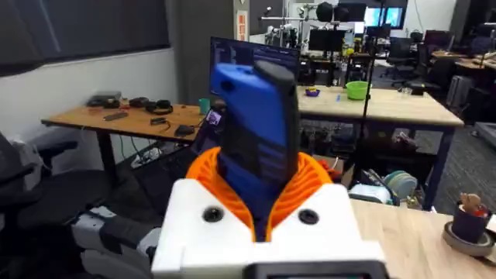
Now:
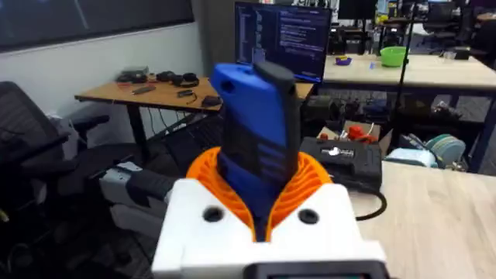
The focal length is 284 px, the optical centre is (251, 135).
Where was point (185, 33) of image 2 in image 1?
[160, 59]
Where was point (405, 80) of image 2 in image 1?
[368, 114]
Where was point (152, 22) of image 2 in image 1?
[127, 48]
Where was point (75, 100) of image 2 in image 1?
[41, 125]
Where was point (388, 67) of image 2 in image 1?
[353, 99]
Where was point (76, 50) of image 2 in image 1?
[46, 74]
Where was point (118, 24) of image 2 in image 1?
[92, 49]
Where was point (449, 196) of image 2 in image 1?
[401, 233]
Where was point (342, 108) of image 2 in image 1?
[311, 136]
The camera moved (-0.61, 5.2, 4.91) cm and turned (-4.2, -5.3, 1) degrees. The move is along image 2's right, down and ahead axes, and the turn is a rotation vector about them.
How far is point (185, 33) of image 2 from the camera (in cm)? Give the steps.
In image 1: (160, 59)
Lens distortion: small
Corrected for the turn = (160, 59) rotated by (4.2, 5.3, -1) degrees = (185, 40)
Parallax in y = 40 - 33 = 7 px, too small to triangulate
Depth by eye ~ 317.9 cm
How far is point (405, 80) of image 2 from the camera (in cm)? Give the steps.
In image 1: (368, 114)
Lens distortion: small
Corrected for the turn = (368, 114) rotated by (4.2, 5.3, -1) degrees = (401, 89)
Parallax in y = 89 - 80 = 9 px, too small to triangulate
Depth by eye ~ 195.5 cm
